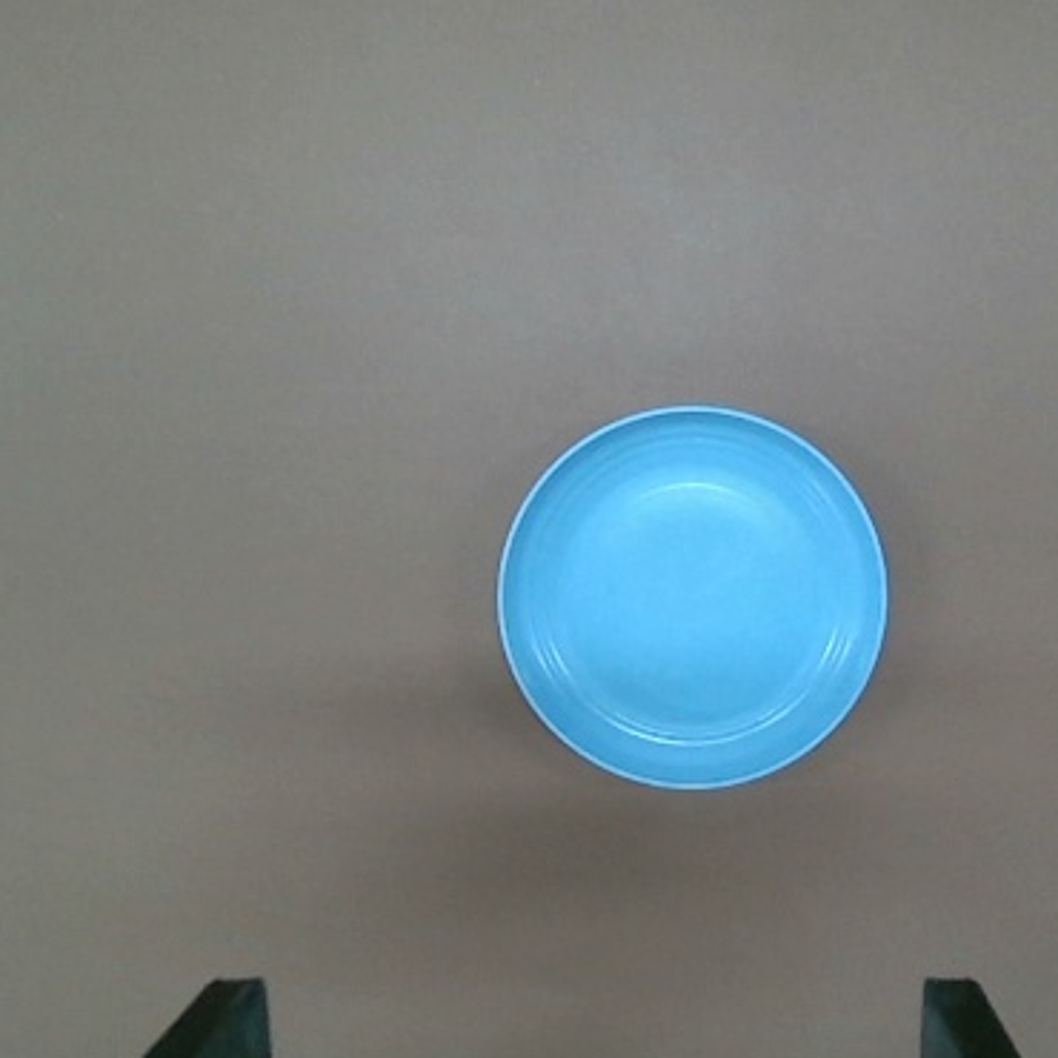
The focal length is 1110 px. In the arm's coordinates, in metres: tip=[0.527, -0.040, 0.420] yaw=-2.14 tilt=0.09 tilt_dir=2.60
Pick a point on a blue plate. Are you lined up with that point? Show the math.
Blue plate: pixel (696, 584)
Going straight down, the gripper lands at: (647, 562)
Error right in the image ≈ 0.026 m
Error up in the image ≈ -0.012 m
Image right, in the arm's axes = (cos(yaw), sin(yaw)) = (cos(-2.14), sin(-2.14)) = (-0.539, -0.842)
Image up, in the arm's axes = (-sin(yaw), cos(yaw)) = (0.842, -0.539)
Move = error right * image right + error up * image up = 0.026 * (-0.539, -0.842) + (-0.012) * (0.842, -0.539) = (-0.024, -0.015) m
Goal = tip + move = (0.527, -0.040) + (-0.024, -0.015) = (0.503, -0.055) m
Length of the move = sqrt((-0.024)^2 + (-0.015)^2) = 0.028 m
Lined up (within 0.02 m)? 0.028 >= 0.02, so no
